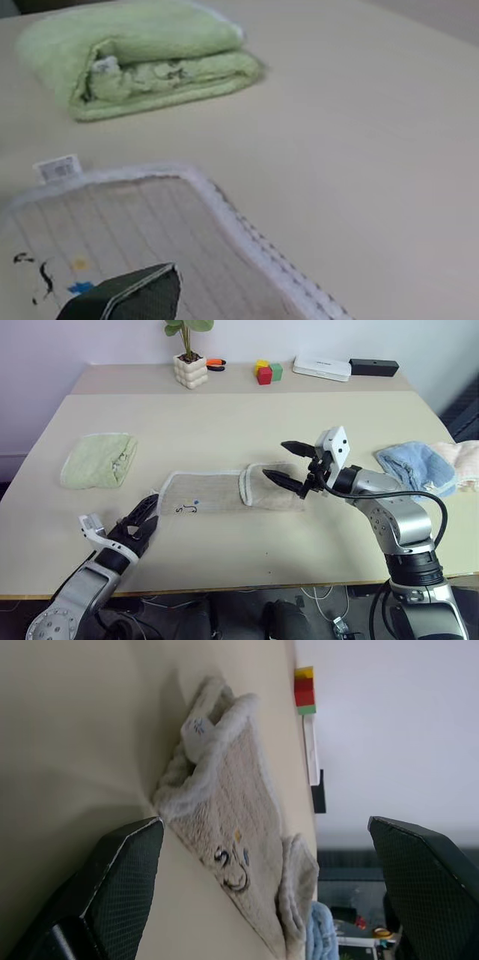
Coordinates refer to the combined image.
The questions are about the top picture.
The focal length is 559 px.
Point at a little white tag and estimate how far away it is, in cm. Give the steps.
Position in the image: (56, 167)
Opposite edges: (39, 174), (79, 162)
Size in the image = √((79 - 39)² + (174 - 162)²) = 42 px
Real size ≈ 2.5 cm
Depth = focal length · real size / size in the image = 559 · 2.5 / 42 = 33.3 cm
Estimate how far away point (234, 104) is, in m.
0.437
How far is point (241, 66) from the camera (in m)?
0.459
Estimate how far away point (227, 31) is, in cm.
44.9
